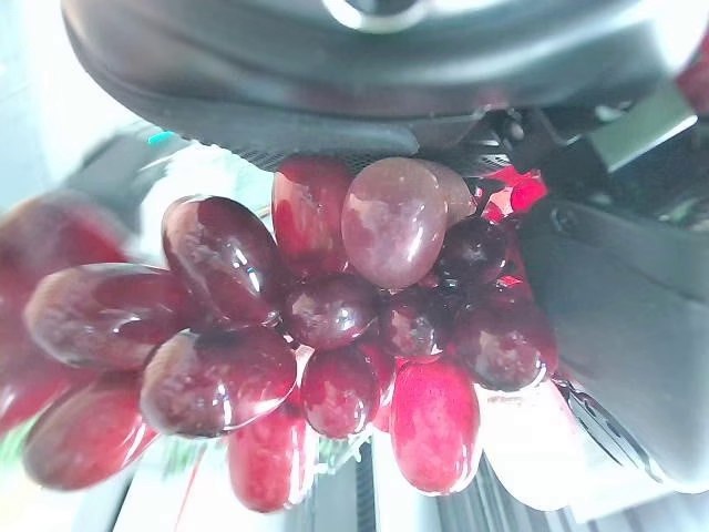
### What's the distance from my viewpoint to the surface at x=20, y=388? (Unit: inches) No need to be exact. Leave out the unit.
3

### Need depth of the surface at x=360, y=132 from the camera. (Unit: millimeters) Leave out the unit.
63

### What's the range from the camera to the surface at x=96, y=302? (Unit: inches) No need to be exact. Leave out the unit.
3

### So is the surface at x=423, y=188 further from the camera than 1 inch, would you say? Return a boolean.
True

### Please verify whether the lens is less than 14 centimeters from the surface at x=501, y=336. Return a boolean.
True

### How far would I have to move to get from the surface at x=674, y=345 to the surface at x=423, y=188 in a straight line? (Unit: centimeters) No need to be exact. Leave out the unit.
5

